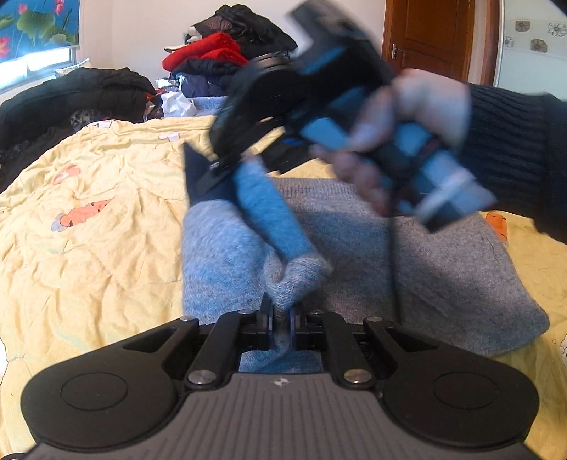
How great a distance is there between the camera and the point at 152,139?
0.481 meters

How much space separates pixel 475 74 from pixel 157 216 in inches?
110.04

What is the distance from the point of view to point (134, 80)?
26.69 inches

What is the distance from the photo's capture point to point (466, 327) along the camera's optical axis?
0.170 m

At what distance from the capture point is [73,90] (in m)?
0.531

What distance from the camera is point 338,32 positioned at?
115mm

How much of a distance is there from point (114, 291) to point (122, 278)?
0.050 ft

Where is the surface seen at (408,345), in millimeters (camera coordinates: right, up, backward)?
(43, -37, -76)

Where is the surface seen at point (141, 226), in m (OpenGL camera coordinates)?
(-0.151, 0.009, -0.261)

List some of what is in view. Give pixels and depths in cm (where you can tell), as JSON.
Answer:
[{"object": "yellow bed cover", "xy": [88, 230], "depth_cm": 24.9}, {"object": "gray garment", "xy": [443, 268], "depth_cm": 22.0}, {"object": "sleeve", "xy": [269, 219]}]

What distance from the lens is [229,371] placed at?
6.4cm

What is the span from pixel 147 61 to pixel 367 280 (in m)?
2.841

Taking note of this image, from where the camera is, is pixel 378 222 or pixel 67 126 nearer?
pixel 378 222

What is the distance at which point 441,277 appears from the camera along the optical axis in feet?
0.698

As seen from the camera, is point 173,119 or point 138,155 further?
point 173,119

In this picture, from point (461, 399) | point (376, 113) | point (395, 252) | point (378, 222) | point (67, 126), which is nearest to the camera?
point (461, 399)

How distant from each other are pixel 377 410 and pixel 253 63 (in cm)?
16.6

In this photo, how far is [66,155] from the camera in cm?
43.0
